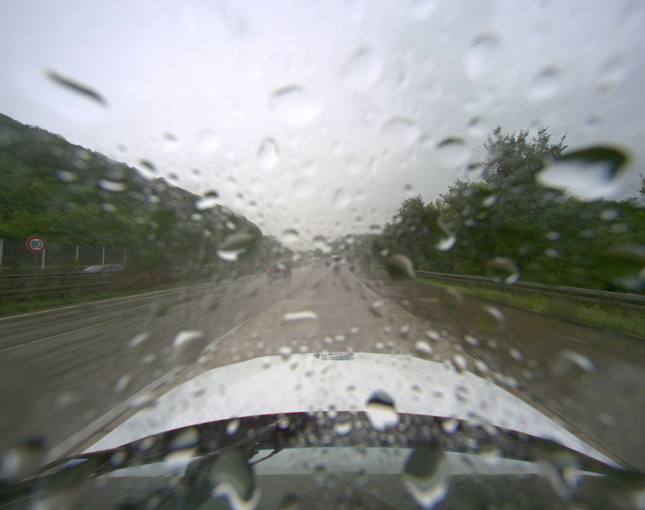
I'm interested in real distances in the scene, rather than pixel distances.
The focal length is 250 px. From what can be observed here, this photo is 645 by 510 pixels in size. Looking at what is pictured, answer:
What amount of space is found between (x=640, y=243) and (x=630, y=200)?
309cm

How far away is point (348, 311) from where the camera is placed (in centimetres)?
734

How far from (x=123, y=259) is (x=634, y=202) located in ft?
203

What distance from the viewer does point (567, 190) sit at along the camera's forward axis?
13.1m

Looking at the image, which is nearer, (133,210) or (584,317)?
(584,317)

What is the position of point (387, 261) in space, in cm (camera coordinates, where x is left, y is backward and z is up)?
(-1286, -4924, -129)

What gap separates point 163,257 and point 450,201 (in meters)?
55.2

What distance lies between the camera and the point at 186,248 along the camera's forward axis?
63110mm

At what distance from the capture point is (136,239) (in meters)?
48.0

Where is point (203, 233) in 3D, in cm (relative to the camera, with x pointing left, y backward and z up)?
(3487, -7641, 611)

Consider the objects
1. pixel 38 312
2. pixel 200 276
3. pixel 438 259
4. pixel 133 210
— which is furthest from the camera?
pixel 133 210

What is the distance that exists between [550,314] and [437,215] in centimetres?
2645

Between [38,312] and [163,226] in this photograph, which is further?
[163,226]

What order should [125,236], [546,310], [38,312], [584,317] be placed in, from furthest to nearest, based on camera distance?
1. [125,236]
2. [38,312]
3. [546,310]
4. [584,317]

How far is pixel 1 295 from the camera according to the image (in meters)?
8.88

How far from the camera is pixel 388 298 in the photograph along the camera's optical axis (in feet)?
31.4

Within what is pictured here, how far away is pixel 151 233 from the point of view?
5417 centimetres

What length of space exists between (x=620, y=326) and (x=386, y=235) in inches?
1731

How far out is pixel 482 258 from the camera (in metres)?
17.7

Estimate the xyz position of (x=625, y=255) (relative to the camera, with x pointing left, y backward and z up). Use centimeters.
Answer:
(-3262, -2628, -2)

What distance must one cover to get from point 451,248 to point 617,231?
2251cm

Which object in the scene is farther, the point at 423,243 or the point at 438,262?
the point at 423,243

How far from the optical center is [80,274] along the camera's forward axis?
13069 mm
